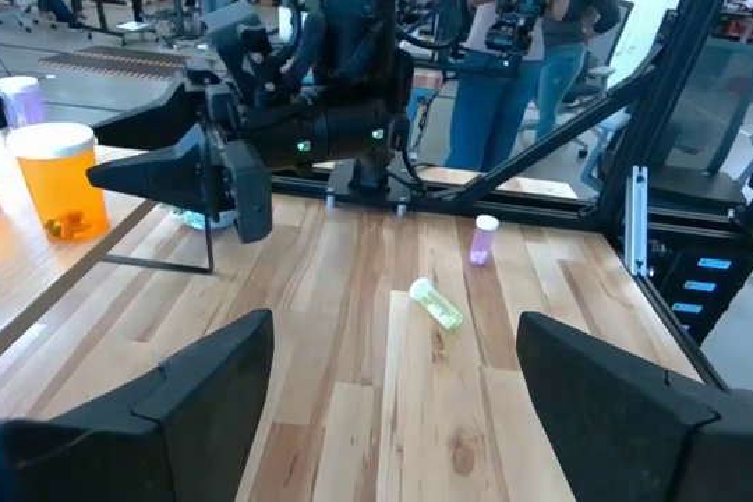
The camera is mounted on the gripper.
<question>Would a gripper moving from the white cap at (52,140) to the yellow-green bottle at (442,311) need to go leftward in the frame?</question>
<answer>no</answer>
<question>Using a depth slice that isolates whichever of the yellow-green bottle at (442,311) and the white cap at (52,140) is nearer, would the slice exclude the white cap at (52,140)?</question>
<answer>no</answer>
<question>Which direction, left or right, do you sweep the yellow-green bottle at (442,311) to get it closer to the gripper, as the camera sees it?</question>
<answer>left</answer>
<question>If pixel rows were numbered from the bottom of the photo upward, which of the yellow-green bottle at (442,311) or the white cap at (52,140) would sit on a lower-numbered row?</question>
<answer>the yellow-green bottle</answer>
